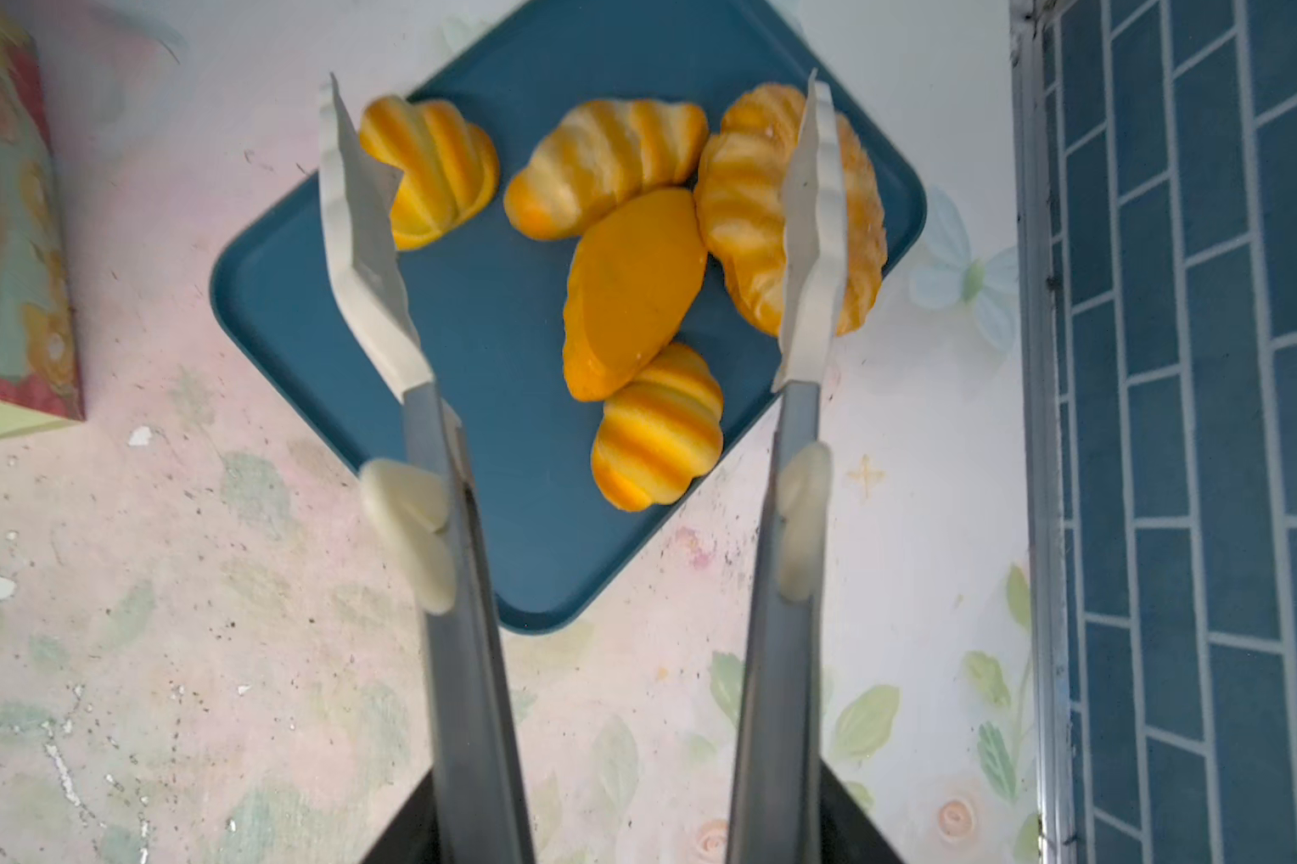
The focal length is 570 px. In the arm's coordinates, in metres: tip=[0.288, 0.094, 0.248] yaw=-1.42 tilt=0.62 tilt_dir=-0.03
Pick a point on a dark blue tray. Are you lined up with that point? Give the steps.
Dark blue tray: pixel (652, 21)
Going straight down, the gripper lands at: (560, 608)
Gap right in the picture ~ 0.057 m
Gap up in the picture ~ 0.351 m
Picture right, in the arm's axes = (cos(yaw), sin(yaw)) = (cos(-1.42), sin(-1.42)) = (0.150, -0.989)
Picture up, in the arm's axes = (-sin(yaw), cos(yaw)) = (0.989, 0.150)
Move = gap right * picture right + gap up * picture up = 0.057 * (0.150, -0.989) + 0.351 * (0.989, 0.150) = (0.356, -0.004) m
Goal = tip + move = (0.288, 0.094) + (0.356, -0.004) = (0.644, 0.090) m
Length of the move = sqrt(0.356**2 + (-0.004)**2) = 0.356 m
Lined up (within 0.02 m)? 0.356 >= 0.02, so no
